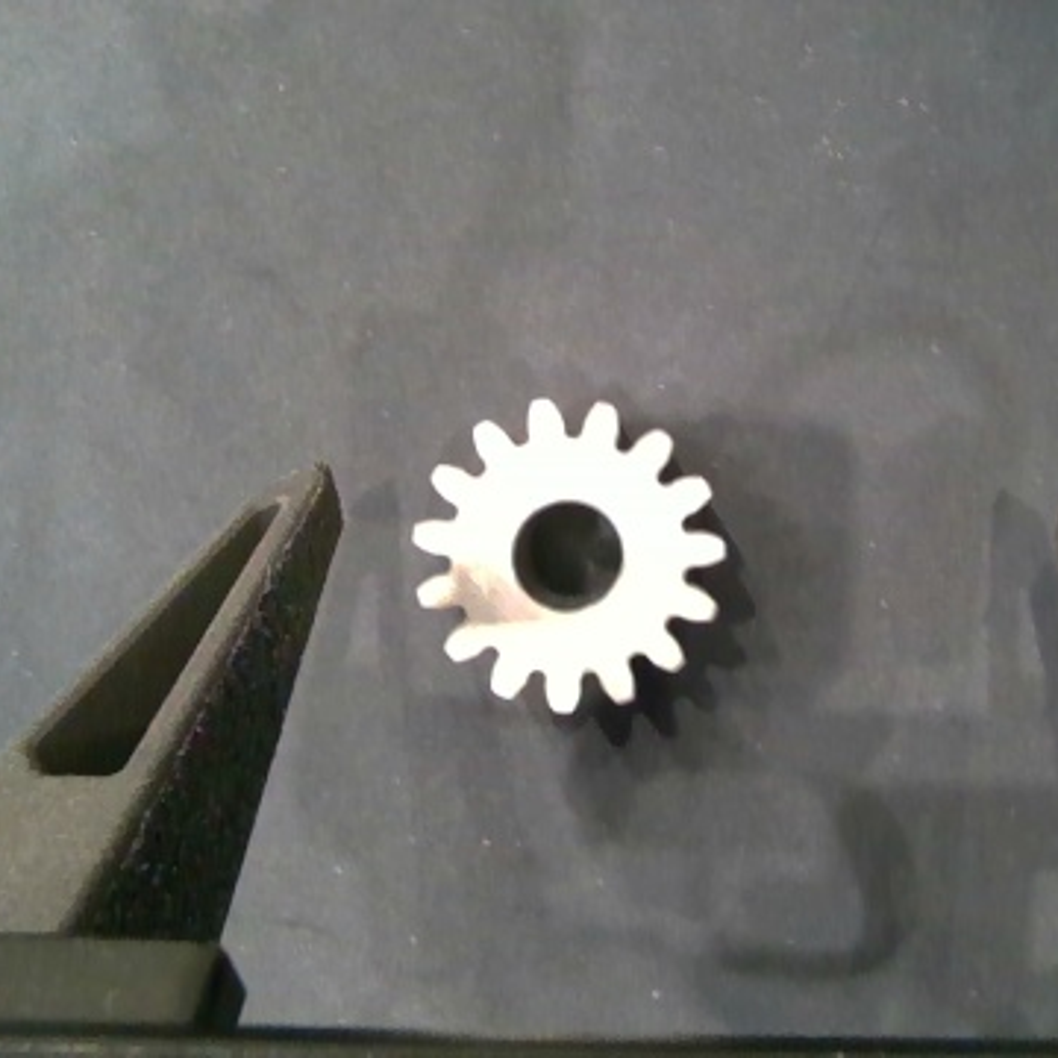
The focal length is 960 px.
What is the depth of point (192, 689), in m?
0.085
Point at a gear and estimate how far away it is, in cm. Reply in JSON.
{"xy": [571, 548], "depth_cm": 15.0}
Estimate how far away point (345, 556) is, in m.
0.153
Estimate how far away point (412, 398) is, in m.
0.151
